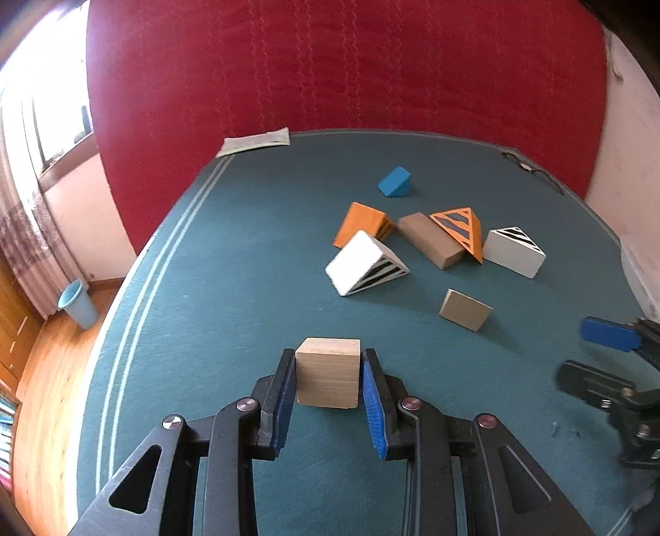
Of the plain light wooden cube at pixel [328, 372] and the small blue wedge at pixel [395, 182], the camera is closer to the plain light wooden cube.
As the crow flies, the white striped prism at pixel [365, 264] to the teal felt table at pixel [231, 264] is 11.2 cm.
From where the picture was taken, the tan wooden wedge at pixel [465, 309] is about 14.4 cm away.
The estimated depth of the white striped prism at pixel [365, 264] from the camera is 16.7 cm.
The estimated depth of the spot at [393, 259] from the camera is 17.1 cm.
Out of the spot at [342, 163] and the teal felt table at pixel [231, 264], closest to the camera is the teal felt table at pixel [231, 264].
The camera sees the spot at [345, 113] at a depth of 47.9 cm.
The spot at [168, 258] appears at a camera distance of 21.3 cm.
